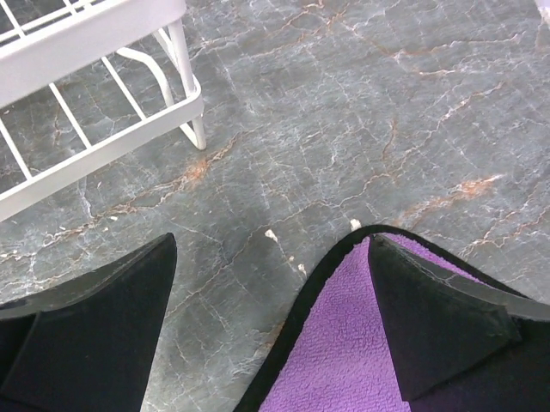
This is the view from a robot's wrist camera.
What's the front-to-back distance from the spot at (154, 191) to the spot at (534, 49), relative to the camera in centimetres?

5.2 centimeters.

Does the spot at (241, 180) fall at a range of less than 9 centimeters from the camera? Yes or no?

No.

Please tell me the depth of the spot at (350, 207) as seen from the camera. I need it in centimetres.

19.2 centimeters.

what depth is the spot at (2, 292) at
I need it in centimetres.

16.5 centimeters.

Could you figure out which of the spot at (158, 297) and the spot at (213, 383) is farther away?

The spot at (213, 383).

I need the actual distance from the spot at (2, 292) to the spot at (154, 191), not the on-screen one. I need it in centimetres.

8.8 centimeters.

